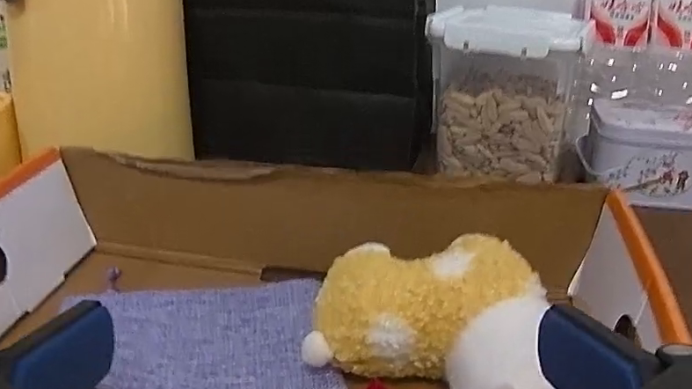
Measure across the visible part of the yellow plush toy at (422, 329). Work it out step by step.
Real span ≈ 5.3 cm
Edge pixels: (416, 260), (427, 377)
Apparent span = √((427 - 416)² + (377 - 260)²) = 118 px
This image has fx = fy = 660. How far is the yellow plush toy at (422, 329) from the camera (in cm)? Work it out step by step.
Distance = focal length × real span / apparent span = 660 × 5.3 / 118 = 29.6 cm
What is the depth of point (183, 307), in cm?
33.2
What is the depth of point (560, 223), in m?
0.333
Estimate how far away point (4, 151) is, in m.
0.461
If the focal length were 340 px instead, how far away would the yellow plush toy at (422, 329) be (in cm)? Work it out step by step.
Distance = focal length × real span / apparent span = 340 × 5.3 / 118 = 15.3 cm
